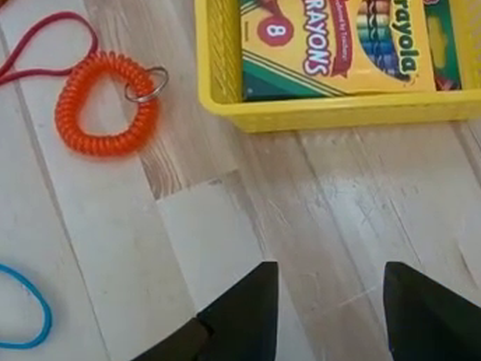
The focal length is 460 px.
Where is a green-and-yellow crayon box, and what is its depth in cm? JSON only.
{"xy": [333, 24], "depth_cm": 23.2}
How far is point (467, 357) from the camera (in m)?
0.066
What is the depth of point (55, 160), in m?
0.224
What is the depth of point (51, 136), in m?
0.226
